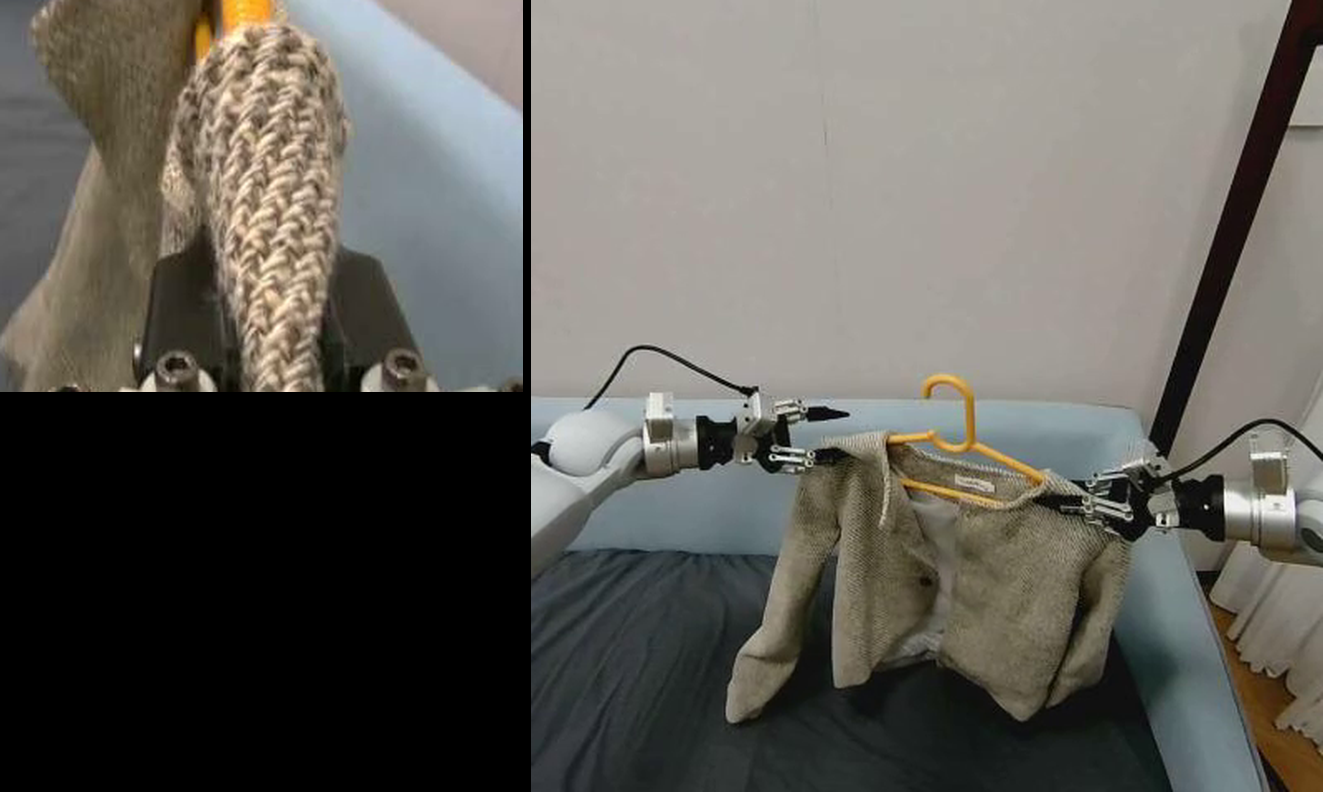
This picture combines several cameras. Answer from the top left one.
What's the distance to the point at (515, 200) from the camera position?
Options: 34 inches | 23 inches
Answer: 23 inches
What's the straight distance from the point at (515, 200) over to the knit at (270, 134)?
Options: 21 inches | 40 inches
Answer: 21 inches
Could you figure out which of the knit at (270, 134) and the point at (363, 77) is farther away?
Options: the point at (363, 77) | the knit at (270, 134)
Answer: the point at (363, 77)
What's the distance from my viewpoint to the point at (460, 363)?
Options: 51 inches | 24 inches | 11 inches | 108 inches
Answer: 24 inches
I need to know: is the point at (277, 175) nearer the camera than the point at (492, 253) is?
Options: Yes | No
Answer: Yes
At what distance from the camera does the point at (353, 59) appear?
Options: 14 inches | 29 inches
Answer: 29 inches
